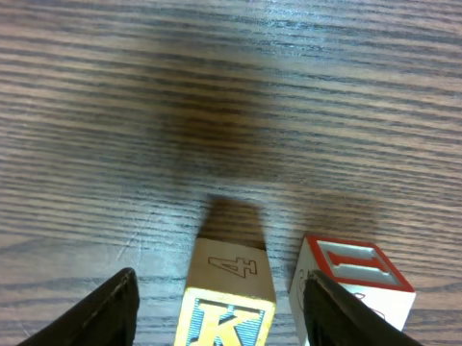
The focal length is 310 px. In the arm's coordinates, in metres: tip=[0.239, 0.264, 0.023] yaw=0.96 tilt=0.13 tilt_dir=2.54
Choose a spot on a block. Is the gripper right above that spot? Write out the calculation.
Block: at (227, 311)
Spot straight below the gripper: (219, 269)
Error right in the image ≈ 0.002 m
Error up in the image ≈ -0.010 m
Image right, in the arm's axes = (cos(yaw), sin(yaw)) = (cos(0.96), sin(0.96)) = (0.574, 0.819)
Image up, in the arm's axes = (-sin(yaw), cos(yaw)) = (-0.819, 0.574)
Move = error right * image right + error up * image up = 0.002 * (0.574, 0.819) + (-0.010) * (-0.819, 0.574) = (0.009, -0.004) m
Target = tip + move = (0.239, 0.264) + (0.009, -0.004) = (0.248, 0.260) m
Length of the move = sqrt(0.009^2 + (-0.004)^2) = 0.010 m
Lined up (within 0.02 m)? 0.010 < 0.02, so yes
